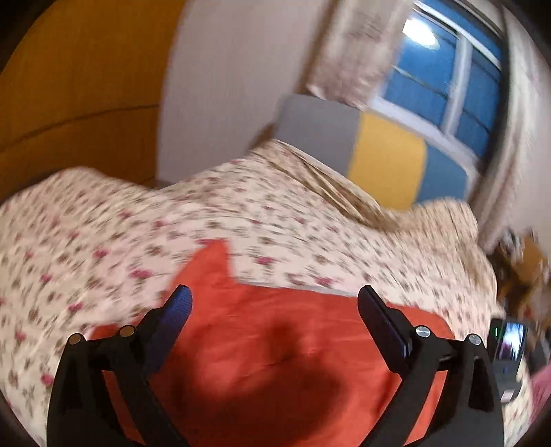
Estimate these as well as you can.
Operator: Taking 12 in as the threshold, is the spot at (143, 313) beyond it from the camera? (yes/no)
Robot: no
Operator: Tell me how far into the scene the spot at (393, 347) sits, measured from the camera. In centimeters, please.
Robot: It's roughly 6.7 cm from the lens.
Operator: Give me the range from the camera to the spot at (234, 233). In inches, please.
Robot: 15.2 in, roughly.
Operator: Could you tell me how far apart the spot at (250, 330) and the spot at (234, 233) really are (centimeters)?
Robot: roughly 21.8 cm
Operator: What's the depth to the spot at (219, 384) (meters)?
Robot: 0.140 m or so.
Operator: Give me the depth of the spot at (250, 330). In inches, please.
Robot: It's roughly 7.6 in from the lens.
